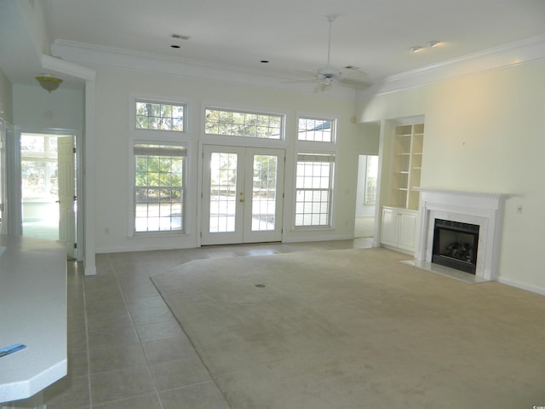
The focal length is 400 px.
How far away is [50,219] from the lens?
10.6 meters

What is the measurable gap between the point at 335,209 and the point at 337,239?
0.67 m

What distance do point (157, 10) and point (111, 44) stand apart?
1794mm

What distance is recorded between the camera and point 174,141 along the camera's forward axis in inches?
273

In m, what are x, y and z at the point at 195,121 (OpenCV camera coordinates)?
(-1.37, -1.47, 7.10)

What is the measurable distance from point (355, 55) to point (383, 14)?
1.71 meters

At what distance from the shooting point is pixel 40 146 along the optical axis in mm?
12688

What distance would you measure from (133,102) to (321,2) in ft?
12.1

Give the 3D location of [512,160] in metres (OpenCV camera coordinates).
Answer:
(3.31, -0.61, 5.54)

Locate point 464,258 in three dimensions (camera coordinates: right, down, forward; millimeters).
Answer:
(2998, 844, 6258)

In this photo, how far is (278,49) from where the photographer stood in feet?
20.0

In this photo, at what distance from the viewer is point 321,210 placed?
8.62 metres

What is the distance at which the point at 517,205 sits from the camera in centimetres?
546

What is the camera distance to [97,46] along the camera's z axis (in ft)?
20.2

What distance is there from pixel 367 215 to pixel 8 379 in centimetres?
1255

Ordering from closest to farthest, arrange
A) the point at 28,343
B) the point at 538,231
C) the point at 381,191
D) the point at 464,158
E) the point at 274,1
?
the point at 28,343, the point at 274,1, the point at 538,231, the point at 464,158, the point at 381,191

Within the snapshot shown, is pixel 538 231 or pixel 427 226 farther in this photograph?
pixel 427 226

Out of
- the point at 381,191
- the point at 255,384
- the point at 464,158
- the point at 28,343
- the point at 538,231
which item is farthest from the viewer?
the point at 381,191

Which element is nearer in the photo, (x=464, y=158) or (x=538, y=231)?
(x=538, y=231)

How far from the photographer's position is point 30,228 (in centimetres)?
916

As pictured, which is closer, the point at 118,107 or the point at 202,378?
the point at 202,378

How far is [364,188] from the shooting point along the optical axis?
1306cm

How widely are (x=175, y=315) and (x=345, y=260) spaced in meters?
3.43
